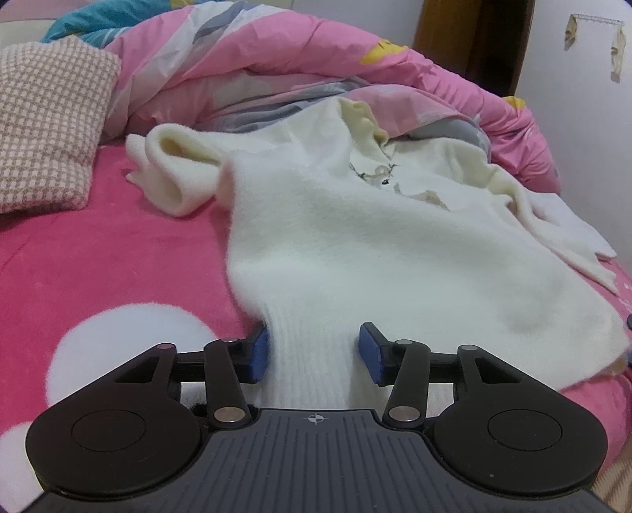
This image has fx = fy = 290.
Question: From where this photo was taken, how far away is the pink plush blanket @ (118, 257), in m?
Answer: 0.183m

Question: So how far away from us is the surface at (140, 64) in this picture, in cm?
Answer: 30.9cm

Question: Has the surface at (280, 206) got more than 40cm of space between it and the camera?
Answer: no

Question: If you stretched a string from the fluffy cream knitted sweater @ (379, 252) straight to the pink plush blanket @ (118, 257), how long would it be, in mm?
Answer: 189mm

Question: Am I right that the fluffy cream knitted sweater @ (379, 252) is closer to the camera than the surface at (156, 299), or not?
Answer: no

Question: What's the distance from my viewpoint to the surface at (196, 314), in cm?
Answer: 16.1cm

